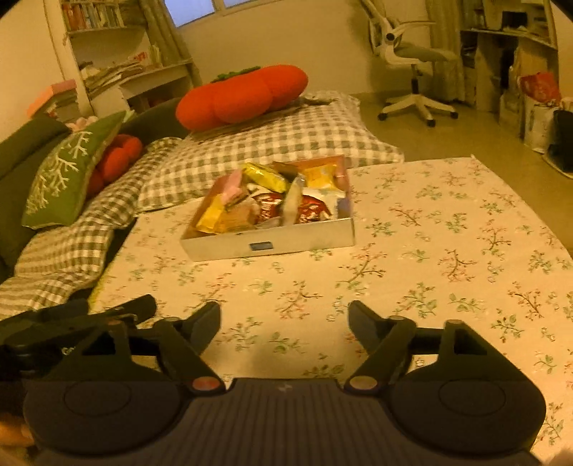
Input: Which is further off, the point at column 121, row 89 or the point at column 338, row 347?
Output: the point at column 121, row 89
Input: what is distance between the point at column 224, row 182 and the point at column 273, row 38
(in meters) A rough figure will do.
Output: 1.88 m
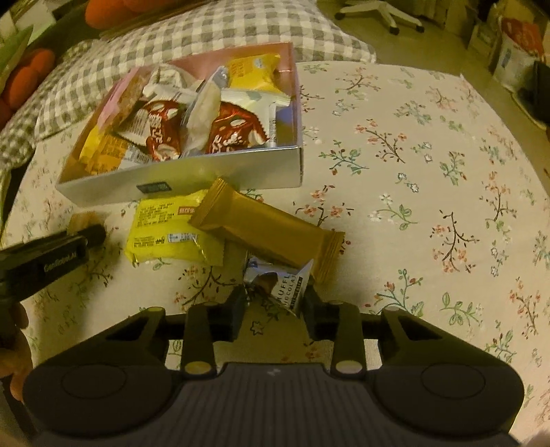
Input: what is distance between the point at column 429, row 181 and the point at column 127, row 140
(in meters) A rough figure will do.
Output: 0.29 m
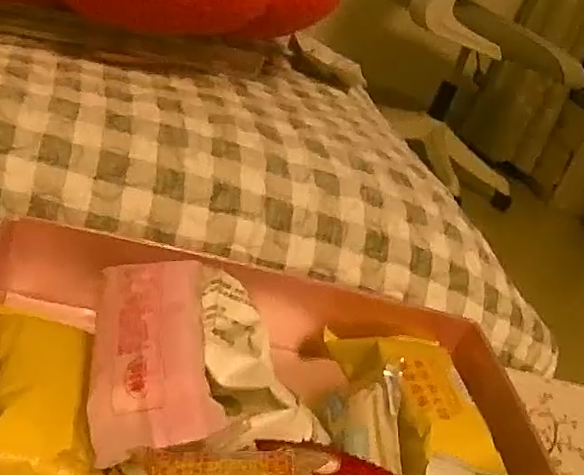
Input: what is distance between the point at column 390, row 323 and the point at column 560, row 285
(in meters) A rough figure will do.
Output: 1.43 m
